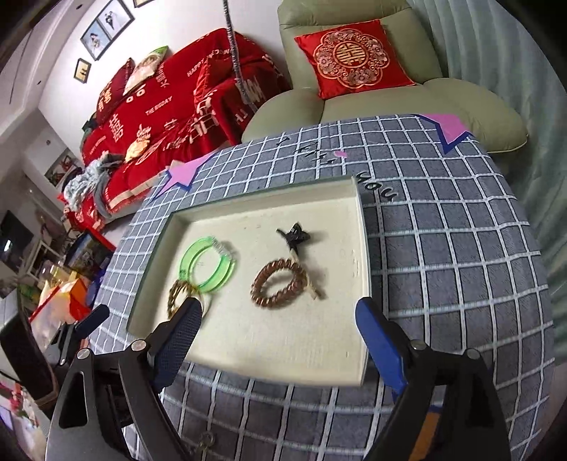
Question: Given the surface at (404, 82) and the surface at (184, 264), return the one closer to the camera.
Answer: The surface at (184, 264)

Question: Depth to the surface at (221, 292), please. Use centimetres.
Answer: About 24.2 cm

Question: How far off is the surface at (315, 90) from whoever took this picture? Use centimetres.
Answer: About 75.5 cm

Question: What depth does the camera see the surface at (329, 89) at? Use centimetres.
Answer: About 68.9 cm

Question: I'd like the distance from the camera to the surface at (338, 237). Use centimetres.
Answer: About 22.9 cm

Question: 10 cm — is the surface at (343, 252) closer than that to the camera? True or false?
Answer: False

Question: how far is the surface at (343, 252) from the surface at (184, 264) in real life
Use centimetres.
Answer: About 20.4 cm

